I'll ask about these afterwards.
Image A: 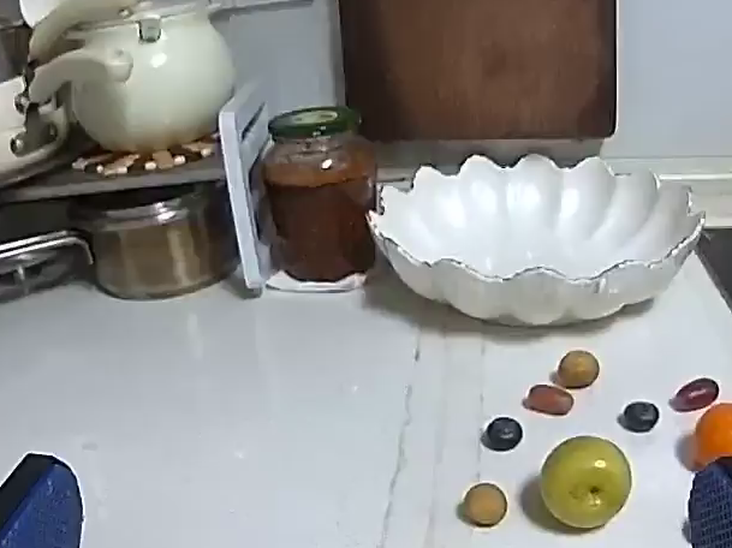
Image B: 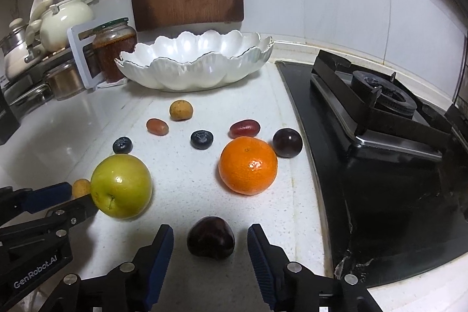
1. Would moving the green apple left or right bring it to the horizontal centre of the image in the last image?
Right.
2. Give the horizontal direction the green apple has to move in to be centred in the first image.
Left.
